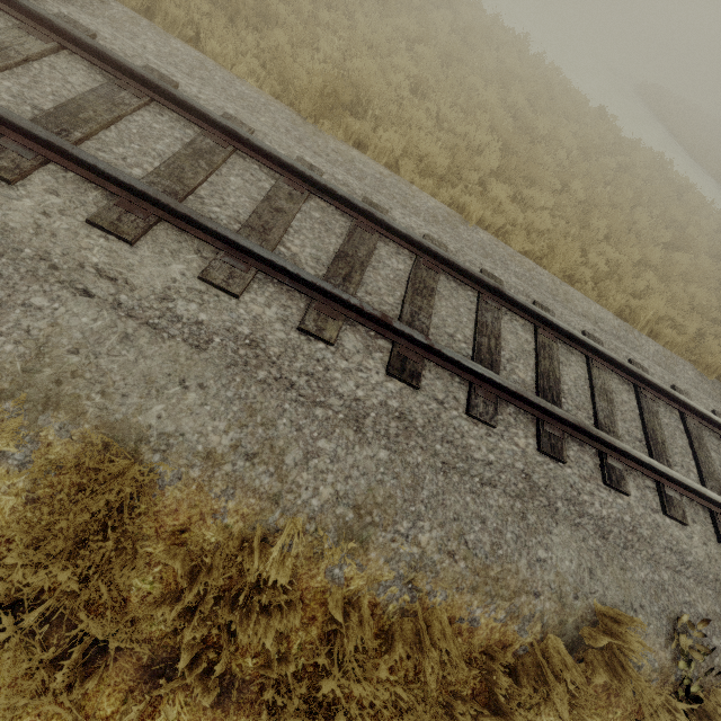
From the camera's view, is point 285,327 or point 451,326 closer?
point 285,327

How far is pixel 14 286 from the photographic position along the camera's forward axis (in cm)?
277

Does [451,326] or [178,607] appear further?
[451,326]

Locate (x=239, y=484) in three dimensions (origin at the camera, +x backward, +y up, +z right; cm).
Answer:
(-282, -97, -95)

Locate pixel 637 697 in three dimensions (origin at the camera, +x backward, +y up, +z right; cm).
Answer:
(-366, -343, 281)

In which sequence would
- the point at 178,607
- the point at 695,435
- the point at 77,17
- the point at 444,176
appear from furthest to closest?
the point at 444,176 → the point at 695,435 → the point at 77,17 → the point at 178,607

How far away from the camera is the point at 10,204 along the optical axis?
2912mm

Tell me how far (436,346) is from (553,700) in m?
3.23

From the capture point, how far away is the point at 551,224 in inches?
315

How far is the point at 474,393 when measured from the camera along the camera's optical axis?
4.00 m

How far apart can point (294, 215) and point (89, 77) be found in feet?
8.56

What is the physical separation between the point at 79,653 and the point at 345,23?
446 inches

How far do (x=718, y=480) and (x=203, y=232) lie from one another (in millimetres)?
7531

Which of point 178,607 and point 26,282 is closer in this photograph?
point 178,607

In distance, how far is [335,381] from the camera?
3441 mm

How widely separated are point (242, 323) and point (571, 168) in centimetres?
1146

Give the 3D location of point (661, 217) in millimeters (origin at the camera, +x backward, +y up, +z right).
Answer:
(-11859, 4688, 9914)

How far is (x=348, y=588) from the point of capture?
304cm

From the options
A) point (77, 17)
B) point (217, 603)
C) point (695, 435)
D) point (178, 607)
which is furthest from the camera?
point (695, 435)

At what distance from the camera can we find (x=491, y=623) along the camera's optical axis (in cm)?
329

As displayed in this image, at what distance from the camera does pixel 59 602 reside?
2.34 m

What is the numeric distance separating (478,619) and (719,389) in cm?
749

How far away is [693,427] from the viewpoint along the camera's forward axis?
18.5ft
